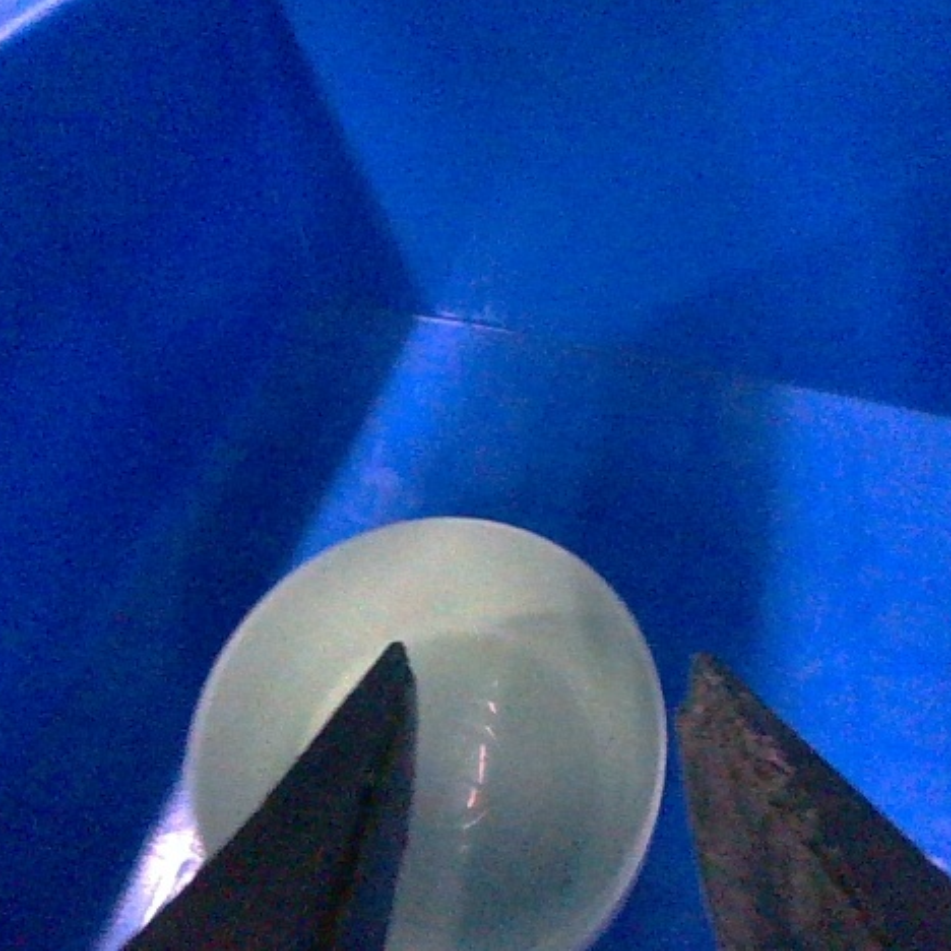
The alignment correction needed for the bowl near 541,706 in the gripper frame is 0.010 metres right and 0.110 metres down.
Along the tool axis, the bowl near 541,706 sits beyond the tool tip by 0.101 metres.
